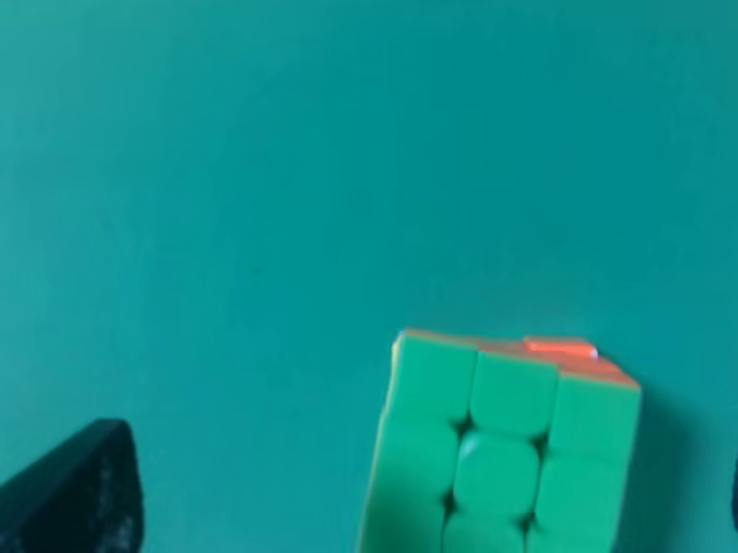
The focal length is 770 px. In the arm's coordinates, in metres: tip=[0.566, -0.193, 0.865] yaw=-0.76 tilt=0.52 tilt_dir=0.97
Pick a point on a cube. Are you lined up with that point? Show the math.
Cube: pixel (498, 467)
Spot straight below the gripper: (430, 411)
Error right in the image ≈ 0.014 m
Error up in the image ≈ -0.012 m
Image right, in the arm's axes = (cos(yaw), sin(yaw)) = (cos(-0.76), sin(-0.76)) = (0.725, -0.689)
Image up, in the arm's axes = (-sin(yaw), cos(yaw)) = (0.689, 0.725)
Move = error right × image right + error up × image up = 0.014 × (0.725, -0.689) + (-0.012) × (0.689, 0.725) = (0.002, -0.018) m
Goal = tip + move = (0.566, -0.193) + (0.002, -0.018) = (0.568, -0.211) m
Distance to move = √(0.002² + (-0.018)²) = 0.018 m
Lined up (within 0.02 m)? 0.018 < 0.02, so yes
